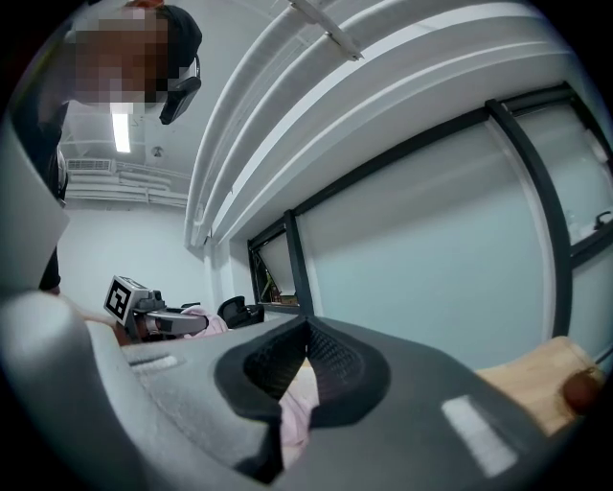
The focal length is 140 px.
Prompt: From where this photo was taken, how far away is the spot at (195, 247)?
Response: 2.426 m, roughly.

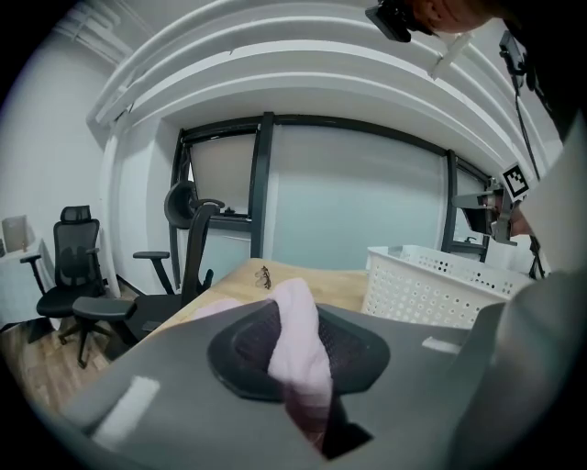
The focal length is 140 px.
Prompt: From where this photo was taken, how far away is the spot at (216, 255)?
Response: 1.230 m, roughly.

